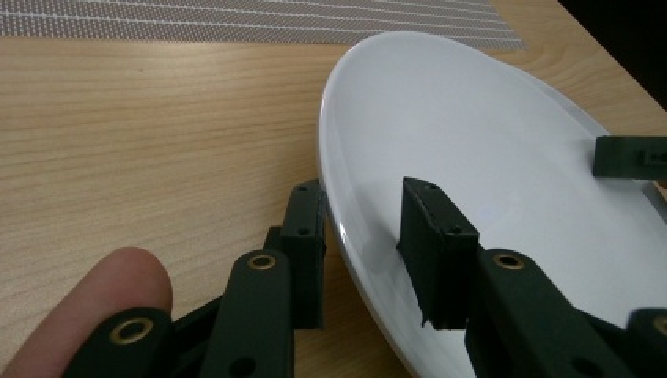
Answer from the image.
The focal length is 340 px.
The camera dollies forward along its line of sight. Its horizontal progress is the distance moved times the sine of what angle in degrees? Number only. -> 38
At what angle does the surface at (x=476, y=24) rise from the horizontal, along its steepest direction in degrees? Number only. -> 1
